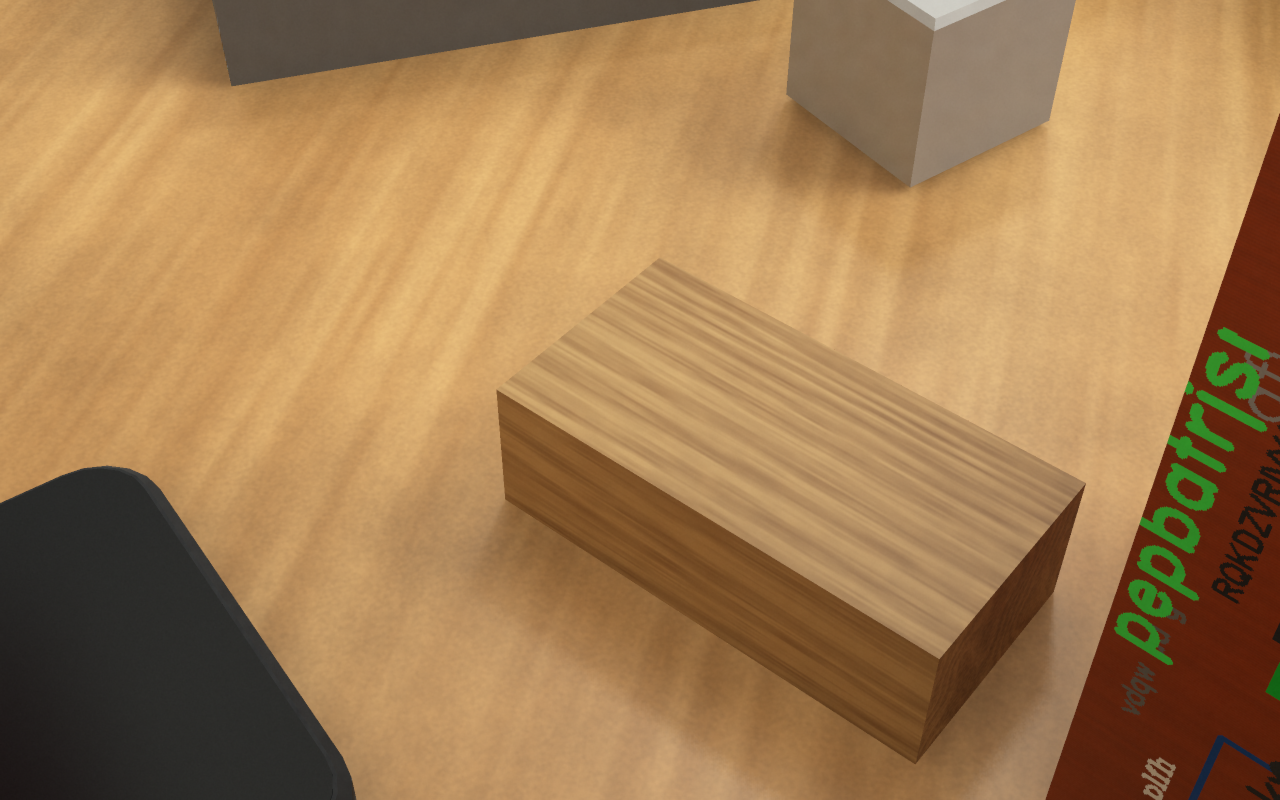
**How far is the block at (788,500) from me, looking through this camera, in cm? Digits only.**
20.0

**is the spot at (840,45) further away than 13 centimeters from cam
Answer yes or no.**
Yes.

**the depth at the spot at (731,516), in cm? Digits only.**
19.8

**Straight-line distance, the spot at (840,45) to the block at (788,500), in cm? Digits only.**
10.5

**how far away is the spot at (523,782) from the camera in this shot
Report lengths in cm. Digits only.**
19.7

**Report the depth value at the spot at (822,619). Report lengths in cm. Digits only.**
19.4

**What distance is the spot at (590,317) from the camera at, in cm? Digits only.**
22.3

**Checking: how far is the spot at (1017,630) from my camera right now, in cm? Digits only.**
21.0

